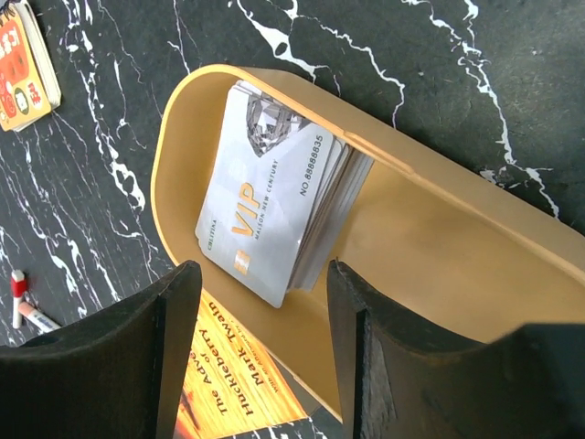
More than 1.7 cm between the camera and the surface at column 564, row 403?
Yep

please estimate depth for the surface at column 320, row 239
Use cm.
17.6 cm

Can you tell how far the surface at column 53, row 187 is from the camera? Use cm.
35.1 cm

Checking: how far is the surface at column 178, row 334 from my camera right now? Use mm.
110 mm

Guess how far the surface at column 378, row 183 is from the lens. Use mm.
163 mm

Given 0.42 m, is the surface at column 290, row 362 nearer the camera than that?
Yep

